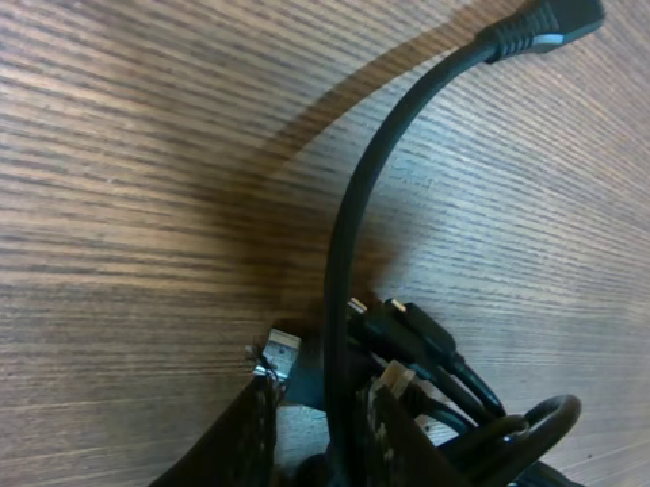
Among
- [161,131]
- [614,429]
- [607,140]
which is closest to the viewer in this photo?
[161,131]

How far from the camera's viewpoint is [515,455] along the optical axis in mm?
111

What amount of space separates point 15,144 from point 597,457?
420 mm

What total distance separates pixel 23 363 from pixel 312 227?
72 mm

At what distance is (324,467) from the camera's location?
0.15 metres

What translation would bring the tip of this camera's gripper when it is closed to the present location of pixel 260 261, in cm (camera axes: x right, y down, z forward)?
(-1.5, -2.9, 1.8)

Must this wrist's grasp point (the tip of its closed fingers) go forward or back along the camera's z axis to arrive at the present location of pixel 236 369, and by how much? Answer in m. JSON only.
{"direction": "forward", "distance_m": 0.028}

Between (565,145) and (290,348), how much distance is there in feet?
0.40

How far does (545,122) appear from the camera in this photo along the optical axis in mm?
148

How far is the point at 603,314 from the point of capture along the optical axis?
0.770 ft

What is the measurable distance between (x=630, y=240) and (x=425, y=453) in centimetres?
20.7

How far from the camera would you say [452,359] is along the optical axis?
132mm

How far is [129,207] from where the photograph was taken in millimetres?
92

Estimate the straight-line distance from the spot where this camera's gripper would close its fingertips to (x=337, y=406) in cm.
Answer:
0.5

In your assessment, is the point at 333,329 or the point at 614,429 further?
the point at 614,429

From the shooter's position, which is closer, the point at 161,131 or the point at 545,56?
the point at 161,131

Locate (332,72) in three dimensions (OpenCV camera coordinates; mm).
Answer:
(2, -40, 102)

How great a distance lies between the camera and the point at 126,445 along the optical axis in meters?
0.12

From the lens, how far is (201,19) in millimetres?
84

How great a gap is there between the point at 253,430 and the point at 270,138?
6.2 cm

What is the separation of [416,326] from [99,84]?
3.94 inches

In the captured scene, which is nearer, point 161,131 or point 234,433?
point 234,433

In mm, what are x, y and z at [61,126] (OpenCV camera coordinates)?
(-48, -21, 80)

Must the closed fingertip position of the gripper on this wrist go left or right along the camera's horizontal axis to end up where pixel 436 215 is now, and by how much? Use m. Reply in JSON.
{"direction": "right", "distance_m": 0.036}

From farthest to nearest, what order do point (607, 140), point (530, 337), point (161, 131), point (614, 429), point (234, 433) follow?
point (614, 429)
point (530, 337)
point (607, 140)
point (161, 131)
point (234, 433)

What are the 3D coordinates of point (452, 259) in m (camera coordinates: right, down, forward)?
(0.044, 0.005, 0.151)

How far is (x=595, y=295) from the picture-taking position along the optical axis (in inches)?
8.69
